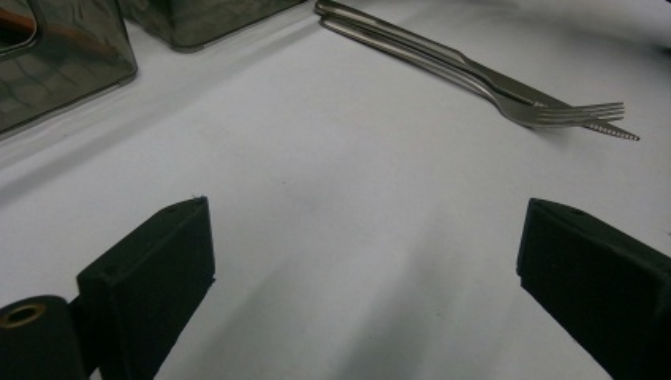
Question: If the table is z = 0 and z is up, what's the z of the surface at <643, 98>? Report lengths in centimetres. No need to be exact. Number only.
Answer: 0

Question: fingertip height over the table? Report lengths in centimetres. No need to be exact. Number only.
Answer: 3

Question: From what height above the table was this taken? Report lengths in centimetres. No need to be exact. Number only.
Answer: 12

